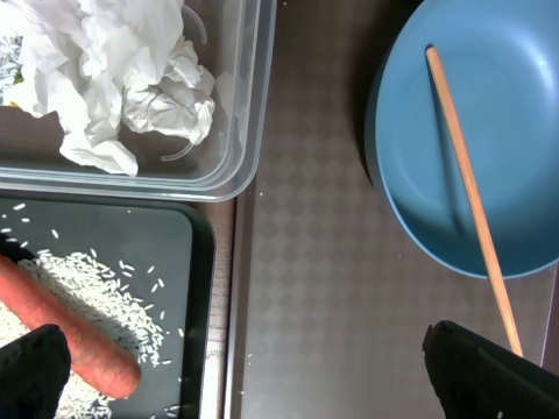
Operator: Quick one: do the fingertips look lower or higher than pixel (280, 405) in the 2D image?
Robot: higher
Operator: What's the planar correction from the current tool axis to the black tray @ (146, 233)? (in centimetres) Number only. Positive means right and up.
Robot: (-6.3, -5.0)
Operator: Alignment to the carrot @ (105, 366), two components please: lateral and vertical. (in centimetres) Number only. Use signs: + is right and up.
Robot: (-8.2, -11.1)
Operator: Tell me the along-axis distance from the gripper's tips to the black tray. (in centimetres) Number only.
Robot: 14.4
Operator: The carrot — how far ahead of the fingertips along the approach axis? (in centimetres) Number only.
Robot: 9.0
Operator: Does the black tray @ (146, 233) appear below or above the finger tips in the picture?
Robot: above
